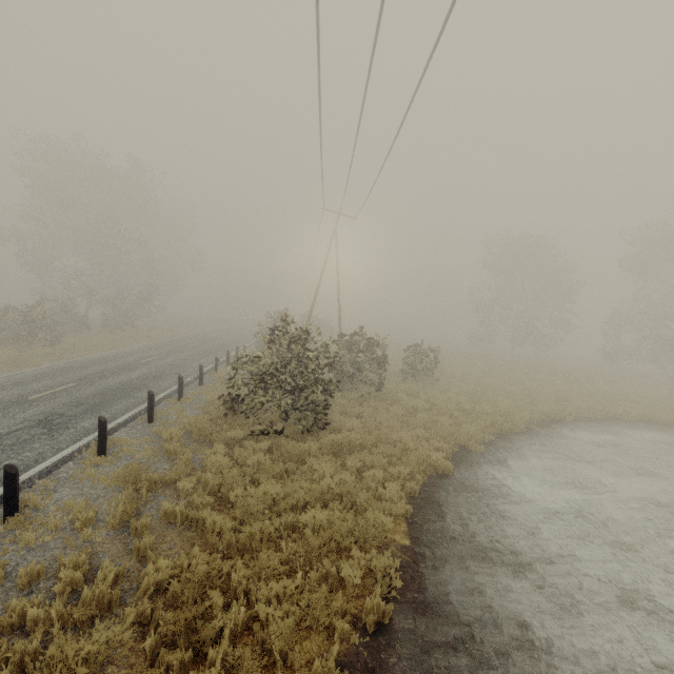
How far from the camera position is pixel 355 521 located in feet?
20.5

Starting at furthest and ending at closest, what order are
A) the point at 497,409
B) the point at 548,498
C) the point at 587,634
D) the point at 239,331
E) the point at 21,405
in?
the point at 239,331 > the point at 497,409 > the point at 21,405 > the point at 548,498 > the point at 587,634

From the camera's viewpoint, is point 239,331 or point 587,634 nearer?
point 587,634

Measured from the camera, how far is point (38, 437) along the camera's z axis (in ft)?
28.9

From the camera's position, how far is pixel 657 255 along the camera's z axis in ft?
92.6

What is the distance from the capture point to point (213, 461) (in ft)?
26.4

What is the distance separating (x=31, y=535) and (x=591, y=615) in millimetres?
9147

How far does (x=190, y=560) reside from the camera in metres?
5.36

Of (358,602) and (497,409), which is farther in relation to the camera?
(497,409)

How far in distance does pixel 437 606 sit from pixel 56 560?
5.95 metres

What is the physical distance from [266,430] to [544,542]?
23.3 ft

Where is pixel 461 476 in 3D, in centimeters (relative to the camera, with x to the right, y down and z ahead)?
(354, 396, 956)

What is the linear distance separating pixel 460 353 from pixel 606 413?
19.4 meters

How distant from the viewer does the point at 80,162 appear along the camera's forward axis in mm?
29641

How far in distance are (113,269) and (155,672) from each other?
34755 mm

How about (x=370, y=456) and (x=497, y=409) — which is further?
(x=497, y=409)

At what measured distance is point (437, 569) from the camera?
236 inches

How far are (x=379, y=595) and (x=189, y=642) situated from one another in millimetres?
2506

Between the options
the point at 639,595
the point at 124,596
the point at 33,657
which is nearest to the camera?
the point at 33,657

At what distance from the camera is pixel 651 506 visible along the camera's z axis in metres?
9.08

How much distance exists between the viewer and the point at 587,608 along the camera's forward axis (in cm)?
555

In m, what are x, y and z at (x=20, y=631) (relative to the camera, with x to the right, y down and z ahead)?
(-3.86, 3.59, 4.11)
